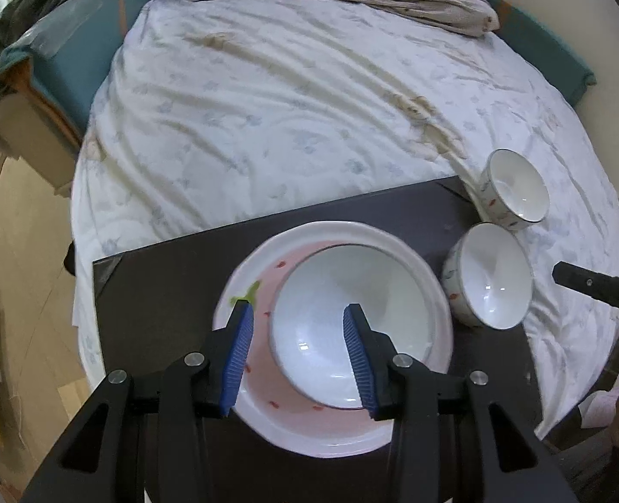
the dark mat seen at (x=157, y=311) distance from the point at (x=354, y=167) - 27.2 cm.
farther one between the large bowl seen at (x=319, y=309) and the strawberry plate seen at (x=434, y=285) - The strawberry plate.
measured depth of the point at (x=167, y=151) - 28.7 cm.
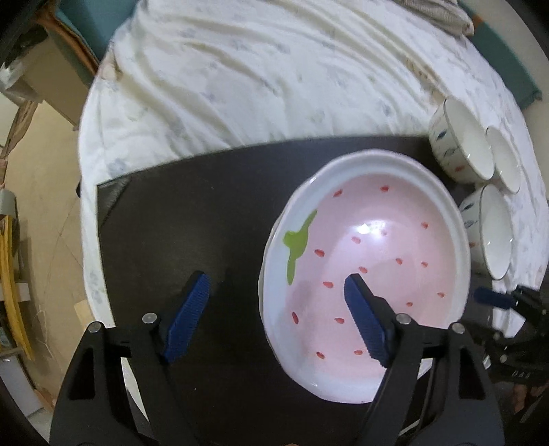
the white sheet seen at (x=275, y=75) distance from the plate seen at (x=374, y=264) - 21.8 cm.
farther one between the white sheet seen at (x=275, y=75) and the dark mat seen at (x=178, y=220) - The white sheet.
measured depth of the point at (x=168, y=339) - 6.4 cm.
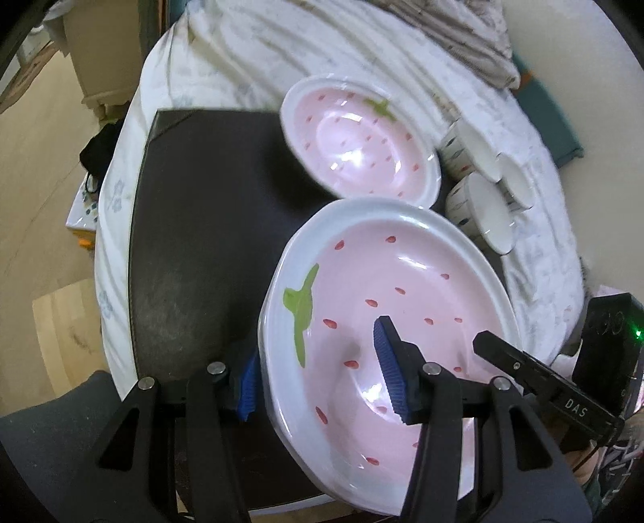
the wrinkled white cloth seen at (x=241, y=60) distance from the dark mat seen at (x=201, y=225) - 23.6 cm.
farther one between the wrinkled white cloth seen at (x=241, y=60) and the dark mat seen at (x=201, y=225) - The wrinkled white cloth.
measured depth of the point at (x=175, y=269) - 16.5 cm.
